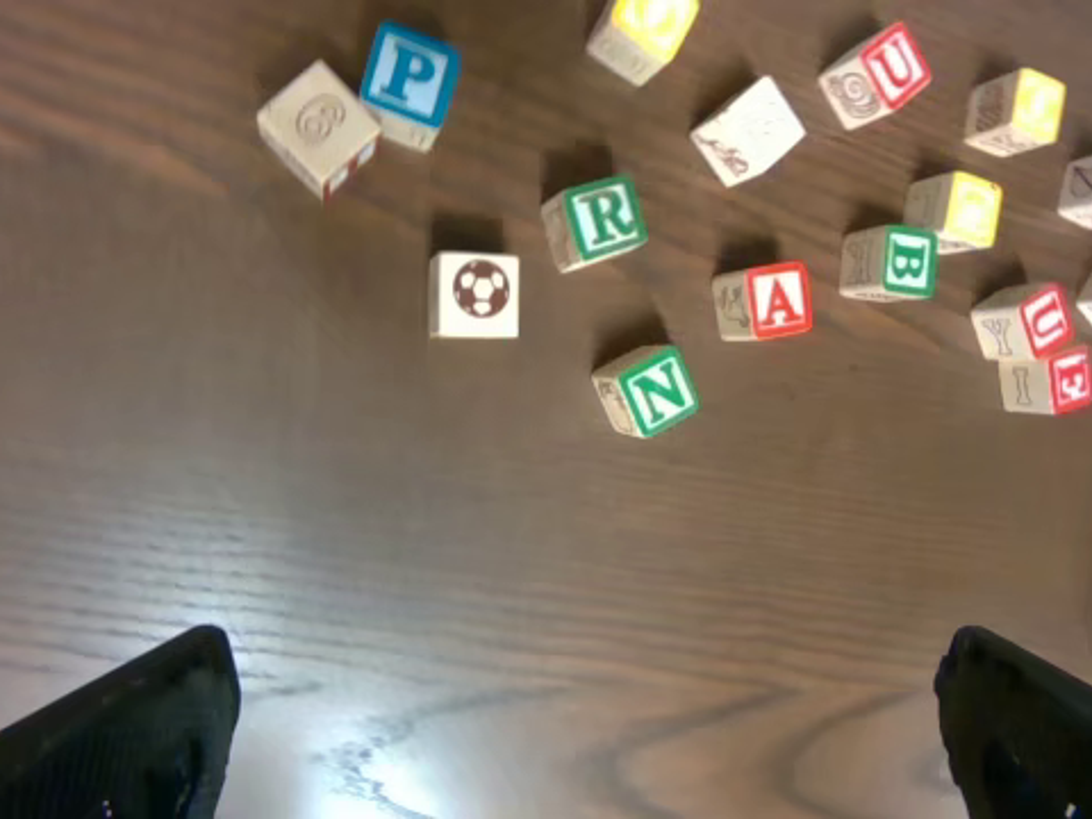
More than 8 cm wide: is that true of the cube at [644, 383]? no
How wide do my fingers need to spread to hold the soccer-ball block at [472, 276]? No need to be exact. 3 cm
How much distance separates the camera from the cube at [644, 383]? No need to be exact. 30 cm
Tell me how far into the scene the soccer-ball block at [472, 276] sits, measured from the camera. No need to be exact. 27 cm
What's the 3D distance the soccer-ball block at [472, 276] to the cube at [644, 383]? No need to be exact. 8 cm
